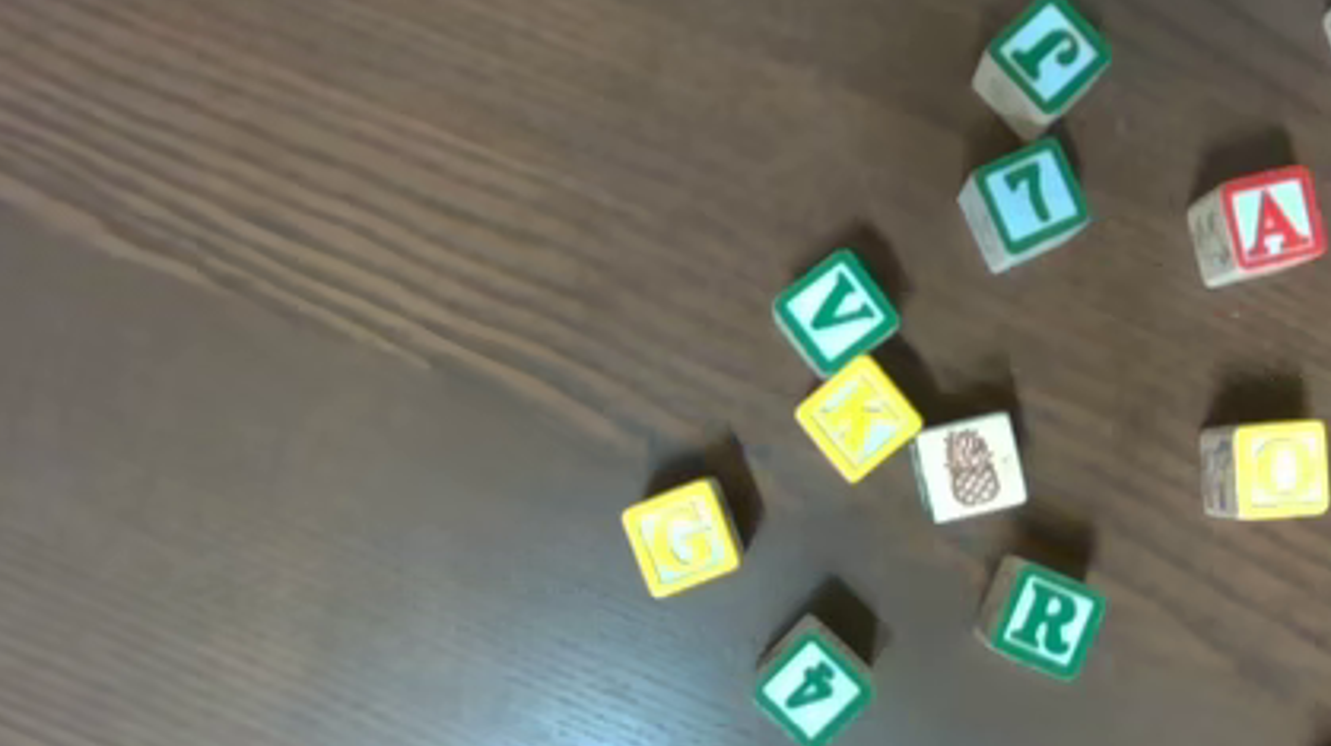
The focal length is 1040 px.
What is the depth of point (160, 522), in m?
0.357
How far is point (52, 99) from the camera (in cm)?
35.3
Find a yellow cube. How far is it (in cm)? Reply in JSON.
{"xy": [859, 420], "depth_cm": 32.7}
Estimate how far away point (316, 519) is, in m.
0.357
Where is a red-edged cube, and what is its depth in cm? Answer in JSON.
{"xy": [1256, 223], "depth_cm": 32.7}
